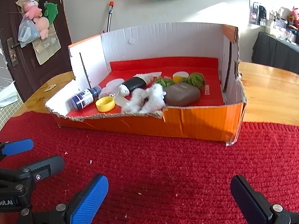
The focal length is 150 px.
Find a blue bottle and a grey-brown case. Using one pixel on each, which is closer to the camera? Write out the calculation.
Blue bottle: pixel (85, 97), depth ≈ 22.0 cm
Grey-brown case: pixel (181, 94), depth ≈ 19.4 cm
Depths: 19.4 < 22.0
Closer: grey-brown case
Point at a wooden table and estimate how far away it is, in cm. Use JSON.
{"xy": [285, 95], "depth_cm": 23.8}
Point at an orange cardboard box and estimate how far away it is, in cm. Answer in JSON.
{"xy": [193, 124], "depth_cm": 13.7}
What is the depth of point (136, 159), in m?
0.16
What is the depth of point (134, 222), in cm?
11.0
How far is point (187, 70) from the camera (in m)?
0.30
